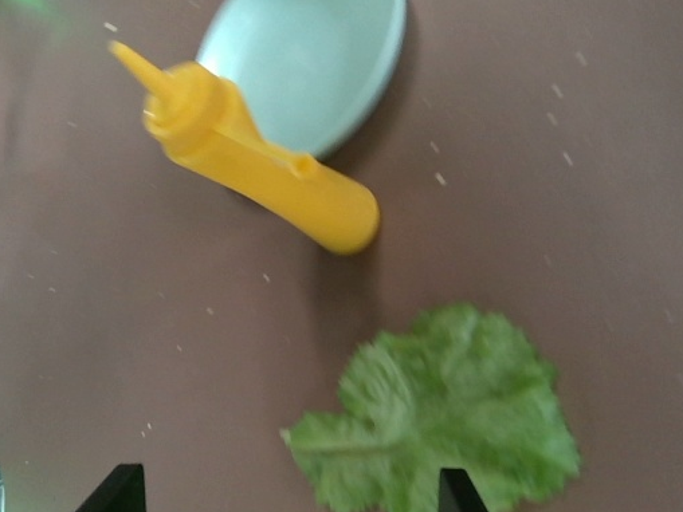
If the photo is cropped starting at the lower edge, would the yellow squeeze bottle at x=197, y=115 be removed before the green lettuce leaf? no
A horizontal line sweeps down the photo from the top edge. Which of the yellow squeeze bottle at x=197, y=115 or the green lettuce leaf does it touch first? the yellow squeeze bottle
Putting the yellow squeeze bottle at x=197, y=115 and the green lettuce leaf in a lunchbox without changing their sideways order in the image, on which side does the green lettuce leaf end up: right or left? right
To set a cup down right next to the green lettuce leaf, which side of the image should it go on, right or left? right
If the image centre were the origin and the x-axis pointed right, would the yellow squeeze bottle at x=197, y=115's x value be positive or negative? negative
